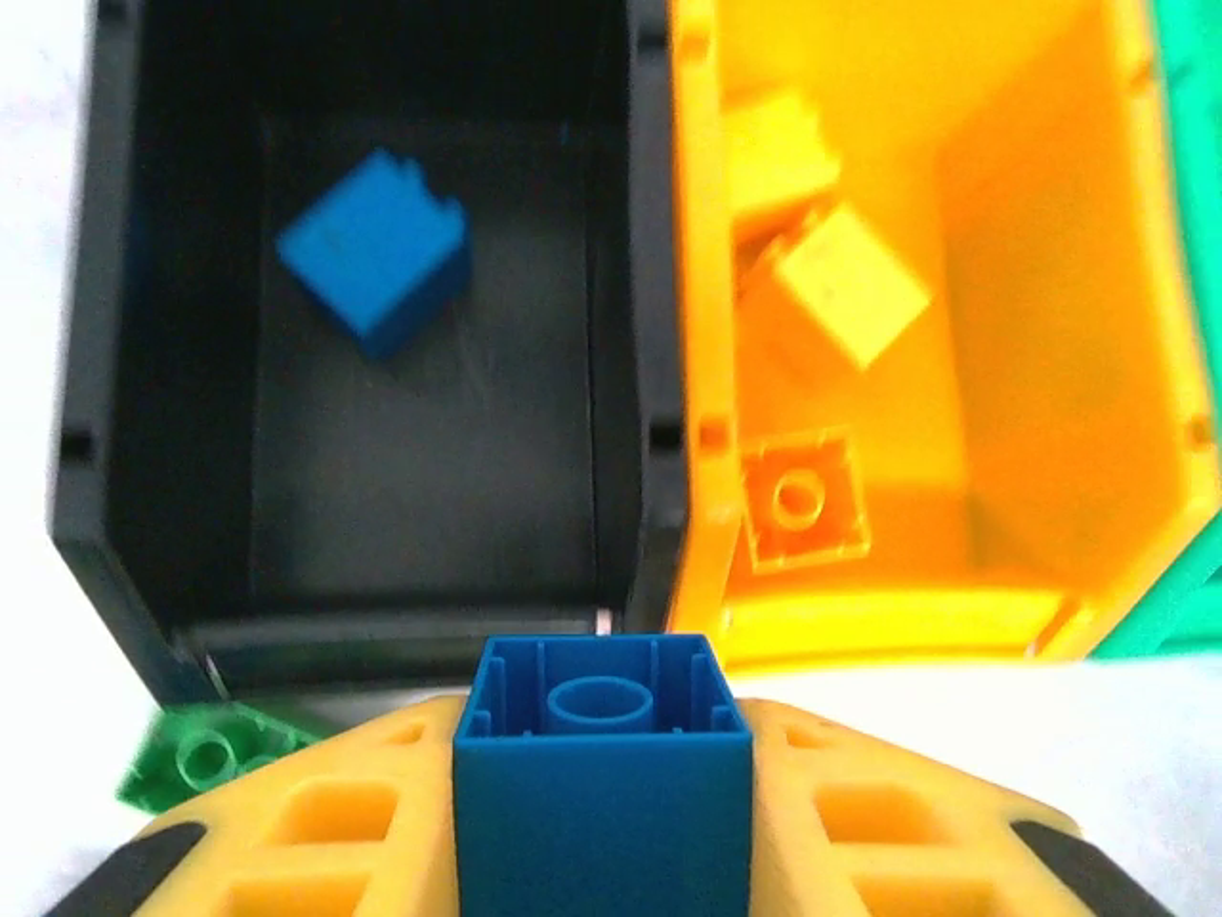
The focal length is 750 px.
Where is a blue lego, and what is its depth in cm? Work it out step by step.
Pixel: (602, 767)
Endpoints: (455, 775), (753, 775)
Apparent span = 753 - 455 = 298 px
True span ≈ 2.8 cm
Distance from the camera = focal length × true span / apparent span = 750 × 2.8 / 298 = 7.0 cm
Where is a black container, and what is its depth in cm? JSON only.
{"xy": [86, 383], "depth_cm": 14.0}
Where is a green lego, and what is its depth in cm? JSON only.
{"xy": [201, 763], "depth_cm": 18.7}
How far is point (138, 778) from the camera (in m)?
0.18
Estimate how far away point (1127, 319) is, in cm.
18.0
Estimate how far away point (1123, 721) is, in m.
0.24
